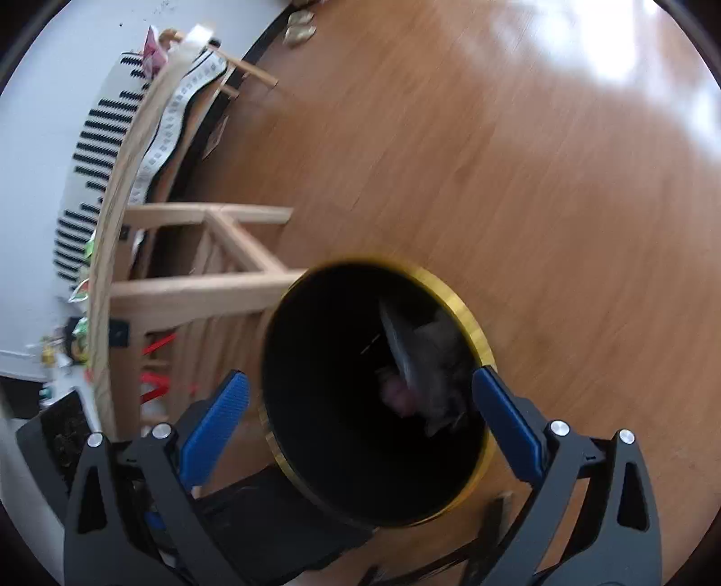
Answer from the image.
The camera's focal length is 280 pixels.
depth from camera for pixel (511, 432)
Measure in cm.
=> around 7.6 cm
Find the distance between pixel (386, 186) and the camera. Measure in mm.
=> around 549 mm
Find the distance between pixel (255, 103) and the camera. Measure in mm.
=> around 1052 mm
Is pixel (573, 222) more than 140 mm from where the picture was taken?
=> yes
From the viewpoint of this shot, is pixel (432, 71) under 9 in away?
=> no
